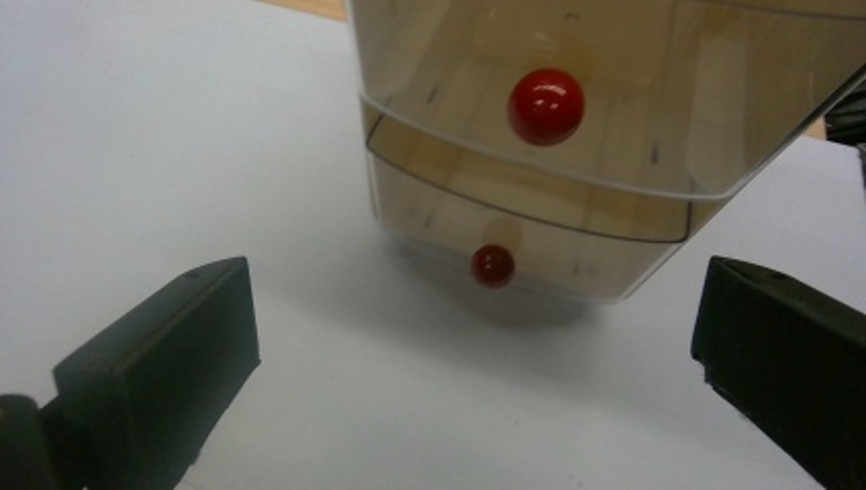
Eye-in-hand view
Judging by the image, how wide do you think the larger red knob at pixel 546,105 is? 1.6 cm.
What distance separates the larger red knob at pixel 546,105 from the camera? 9.9 cm.
